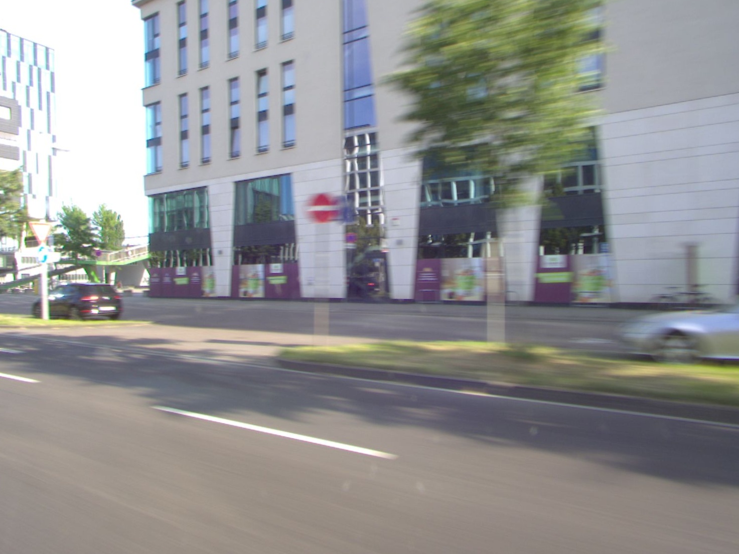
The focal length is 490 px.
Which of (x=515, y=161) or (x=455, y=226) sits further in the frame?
(x=455, y=226)

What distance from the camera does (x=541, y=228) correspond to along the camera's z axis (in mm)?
20690

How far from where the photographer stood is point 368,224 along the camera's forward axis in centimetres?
2831

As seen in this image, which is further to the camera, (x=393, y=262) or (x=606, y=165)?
(x=393, y=262)

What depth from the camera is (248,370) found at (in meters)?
8.51

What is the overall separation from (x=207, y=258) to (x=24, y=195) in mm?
11901

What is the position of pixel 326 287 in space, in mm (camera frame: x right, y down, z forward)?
(-2275, 499, 25816)

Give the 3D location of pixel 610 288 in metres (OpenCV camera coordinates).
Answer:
(9.30, 0.43, 19.43)

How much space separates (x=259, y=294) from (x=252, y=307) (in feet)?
15.6

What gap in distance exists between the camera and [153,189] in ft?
108

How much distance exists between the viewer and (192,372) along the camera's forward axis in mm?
8243

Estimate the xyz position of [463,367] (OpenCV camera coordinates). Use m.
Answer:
(1.47, 1.37, 7.79)

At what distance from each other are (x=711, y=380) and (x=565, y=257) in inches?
553

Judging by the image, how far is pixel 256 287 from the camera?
2858cm

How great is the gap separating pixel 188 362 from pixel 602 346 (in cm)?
905

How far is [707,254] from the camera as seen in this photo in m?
17.8

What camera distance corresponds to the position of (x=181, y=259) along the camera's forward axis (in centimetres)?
3177

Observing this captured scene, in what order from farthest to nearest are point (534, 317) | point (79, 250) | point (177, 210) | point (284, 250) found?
point (79, 250) → point (177, 210) → point (284, 250) → point (534, 317)

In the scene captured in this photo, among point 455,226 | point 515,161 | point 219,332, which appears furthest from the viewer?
point 455,226

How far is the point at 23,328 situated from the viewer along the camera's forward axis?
50.7 feet

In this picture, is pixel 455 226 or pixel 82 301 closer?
pixel 82 301

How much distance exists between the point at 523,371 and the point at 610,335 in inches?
272

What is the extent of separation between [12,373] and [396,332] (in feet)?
30.5
